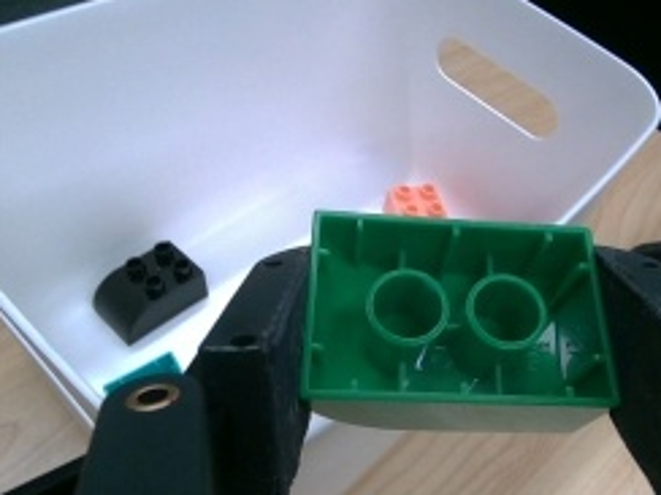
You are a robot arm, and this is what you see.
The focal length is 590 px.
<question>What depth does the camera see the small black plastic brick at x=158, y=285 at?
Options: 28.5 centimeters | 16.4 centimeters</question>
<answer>28.5 centimeters</answer>
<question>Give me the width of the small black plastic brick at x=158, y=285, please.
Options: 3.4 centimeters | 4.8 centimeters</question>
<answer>3.4 centimeters</answer>
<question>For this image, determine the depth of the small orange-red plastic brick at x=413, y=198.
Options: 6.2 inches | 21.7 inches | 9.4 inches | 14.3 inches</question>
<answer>14.3 inches</answer>
